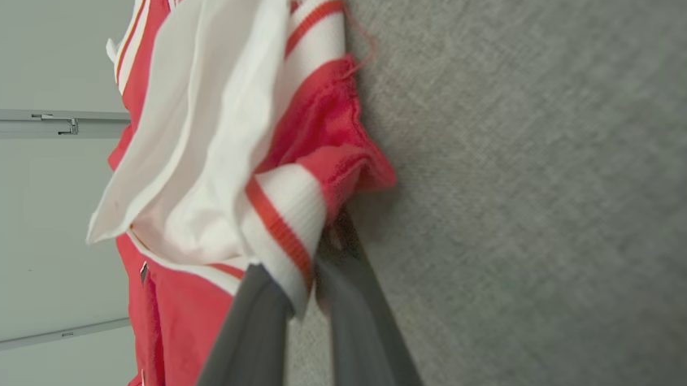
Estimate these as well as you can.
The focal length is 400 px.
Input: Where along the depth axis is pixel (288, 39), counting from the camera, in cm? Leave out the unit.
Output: 9.6
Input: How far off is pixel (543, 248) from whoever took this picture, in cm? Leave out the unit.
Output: 7.1
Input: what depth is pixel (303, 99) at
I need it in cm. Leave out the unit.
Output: 9.5
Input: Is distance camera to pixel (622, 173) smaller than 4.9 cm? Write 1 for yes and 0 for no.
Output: 0
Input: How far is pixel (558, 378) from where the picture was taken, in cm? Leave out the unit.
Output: 7.4
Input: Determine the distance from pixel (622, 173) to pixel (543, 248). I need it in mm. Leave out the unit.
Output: 17
